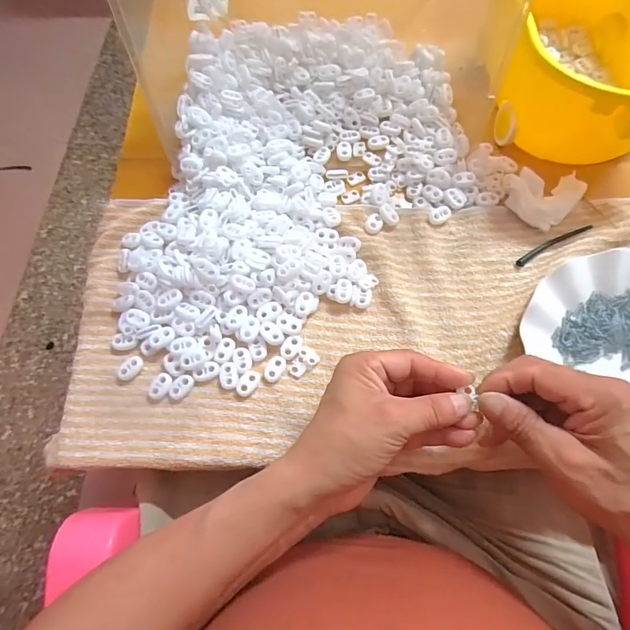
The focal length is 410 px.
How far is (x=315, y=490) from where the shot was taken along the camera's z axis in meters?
0.246

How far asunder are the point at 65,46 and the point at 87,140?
37.30 inches

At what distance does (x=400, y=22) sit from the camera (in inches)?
35.86

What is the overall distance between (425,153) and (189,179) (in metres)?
0.233

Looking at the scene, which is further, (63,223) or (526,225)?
(63,223)

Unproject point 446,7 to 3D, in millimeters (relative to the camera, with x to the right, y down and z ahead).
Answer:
(280, -652, 879)

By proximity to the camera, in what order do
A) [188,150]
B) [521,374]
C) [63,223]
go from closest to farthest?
1. [521,374]
2. [188,150]
3. [63,223]

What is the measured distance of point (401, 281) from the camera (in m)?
0.375

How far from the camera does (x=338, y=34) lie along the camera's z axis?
0.429 meters

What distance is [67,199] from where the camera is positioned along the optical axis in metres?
1.028

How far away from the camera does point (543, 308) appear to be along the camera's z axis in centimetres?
35.2

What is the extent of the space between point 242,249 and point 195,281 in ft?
0.161

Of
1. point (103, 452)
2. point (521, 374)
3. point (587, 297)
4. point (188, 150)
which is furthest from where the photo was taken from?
point (188, 150)

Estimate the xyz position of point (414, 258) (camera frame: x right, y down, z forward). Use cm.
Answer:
(9.2, -5.2, 38.6)

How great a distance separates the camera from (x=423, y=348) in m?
0.351

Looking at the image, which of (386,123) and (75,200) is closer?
(386,123)

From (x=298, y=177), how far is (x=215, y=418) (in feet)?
0.765

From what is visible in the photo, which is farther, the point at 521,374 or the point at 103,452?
the point at 103,452

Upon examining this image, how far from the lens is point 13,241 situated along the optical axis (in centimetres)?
142.4

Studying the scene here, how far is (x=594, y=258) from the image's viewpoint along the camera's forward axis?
36.2cm

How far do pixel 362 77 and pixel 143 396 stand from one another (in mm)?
376

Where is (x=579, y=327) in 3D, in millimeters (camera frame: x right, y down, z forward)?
(226, 11, 354)

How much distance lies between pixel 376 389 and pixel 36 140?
175.4cm
